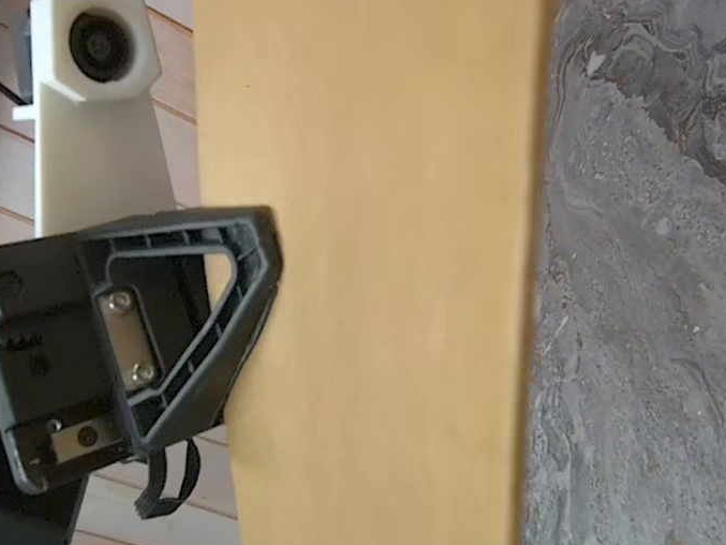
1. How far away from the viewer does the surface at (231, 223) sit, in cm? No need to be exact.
17
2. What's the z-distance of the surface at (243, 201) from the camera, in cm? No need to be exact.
18
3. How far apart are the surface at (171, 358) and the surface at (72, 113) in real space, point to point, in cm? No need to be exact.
7
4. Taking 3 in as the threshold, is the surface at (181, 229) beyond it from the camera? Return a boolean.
true
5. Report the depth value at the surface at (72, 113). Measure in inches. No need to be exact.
8
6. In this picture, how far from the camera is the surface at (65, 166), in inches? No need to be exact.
8
